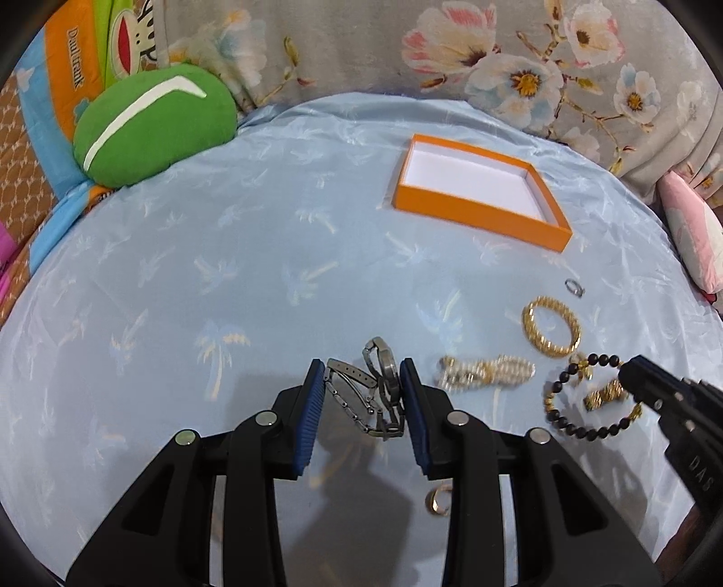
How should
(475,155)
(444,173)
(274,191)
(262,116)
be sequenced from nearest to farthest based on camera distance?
(274,191) < (444,173) < (475,155) < (262,116)

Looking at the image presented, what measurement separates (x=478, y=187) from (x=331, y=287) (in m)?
0.268

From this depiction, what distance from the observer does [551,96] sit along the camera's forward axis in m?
0.373

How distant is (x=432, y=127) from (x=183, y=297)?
1.535ft

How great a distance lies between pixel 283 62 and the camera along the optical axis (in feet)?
1.310

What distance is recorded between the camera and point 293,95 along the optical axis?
46.9 cm

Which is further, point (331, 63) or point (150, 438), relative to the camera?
point (331, 63)

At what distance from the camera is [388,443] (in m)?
0.133

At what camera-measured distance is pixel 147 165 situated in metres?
0.339

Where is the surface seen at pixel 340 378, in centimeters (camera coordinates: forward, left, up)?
(12.6, 0.9, -4.0)

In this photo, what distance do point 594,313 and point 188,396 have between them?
0.346 m

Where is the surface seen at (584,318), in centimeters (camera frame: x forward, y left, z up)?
(19.7, -21.0, -2.3)

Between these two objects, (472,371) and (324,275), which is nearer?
(472,371)

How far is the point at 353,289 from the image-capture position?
0.205m

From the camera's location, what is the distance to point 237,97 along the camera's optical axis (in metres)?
0.461

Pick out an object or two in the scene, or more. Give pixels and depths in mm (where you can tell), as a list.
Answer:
- silver watch [371,393]: 118 mm
- small gold earring [438,501]: 110 mm
- green cushion [154,124]: 319 mm
- pink pillow [692,235]

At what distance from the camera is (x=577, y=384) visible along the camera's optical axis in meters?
0.153

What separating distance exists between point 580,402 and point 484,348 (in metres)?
0.092
